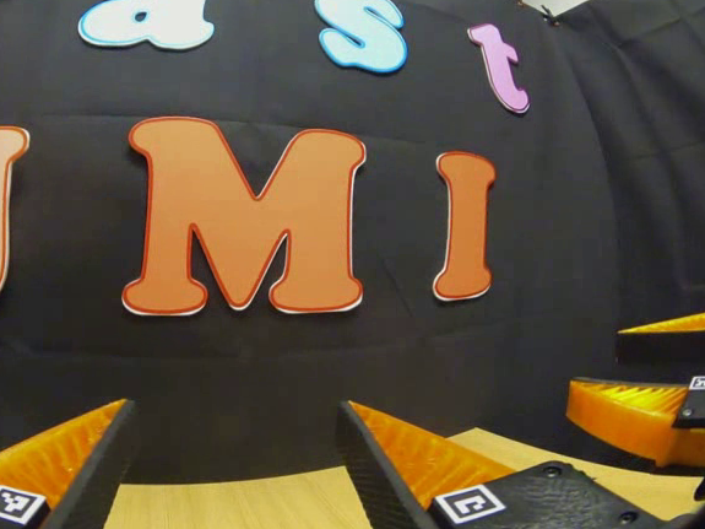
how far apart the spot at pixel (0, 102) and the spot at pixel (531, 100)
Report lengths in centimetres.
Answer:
109
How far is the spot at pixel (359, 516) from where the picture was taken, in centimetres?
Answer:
59
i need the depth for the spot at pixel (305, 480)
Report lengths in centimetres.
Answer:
65
